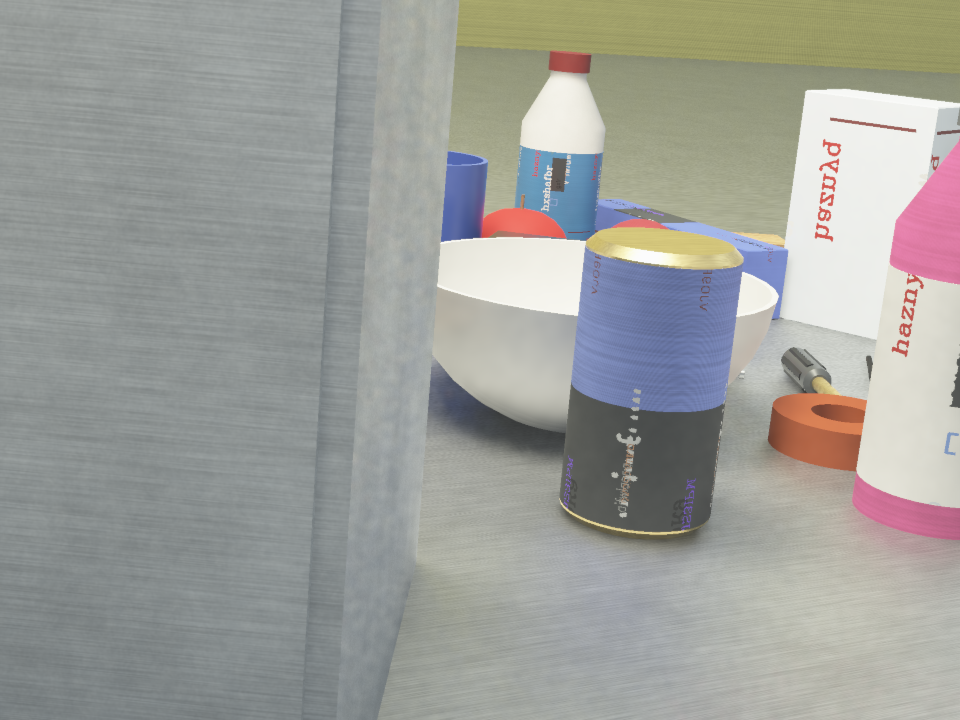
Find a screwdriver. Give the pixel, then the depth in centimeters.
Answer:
(807, 372), 85.7 centimeters

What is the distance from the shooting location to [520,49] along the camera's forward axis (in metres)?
4.108

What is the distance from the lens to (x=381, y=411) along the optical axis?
378mm

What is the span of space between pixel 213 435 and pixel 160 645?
0.052 meters

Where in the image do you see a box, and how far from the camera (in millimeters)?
(855, 200), 1008 millimeters

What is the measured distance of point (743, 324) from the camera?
2.345ft

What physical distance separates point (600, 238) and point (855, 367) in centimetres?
38.1

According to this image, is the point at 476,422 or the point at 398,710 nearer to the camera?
the point at 398,710

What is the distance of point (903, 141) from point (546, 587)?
1.769ft

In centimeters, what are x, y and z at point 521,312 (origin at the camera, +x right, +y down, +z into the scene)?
(1.9, -2.2, 69.0)

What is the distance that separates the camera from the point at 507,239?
2.814 feet

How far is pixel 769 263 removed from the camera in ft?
3.392

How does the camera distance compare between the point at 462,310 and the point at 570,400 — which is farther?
the point at 462,310

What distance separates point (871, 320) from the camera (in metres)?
1.014

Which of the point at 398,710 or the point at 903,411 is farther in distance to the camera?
the point at 903,411

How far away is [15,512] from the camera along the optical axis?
0.327 m

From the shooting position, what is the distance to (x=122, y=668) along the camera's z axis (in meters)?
0.335

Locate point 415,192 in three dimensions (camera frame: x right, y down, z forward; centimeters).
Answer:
(-1.8, -4.7, 41.8)

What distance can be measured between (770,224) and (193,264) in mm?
1216
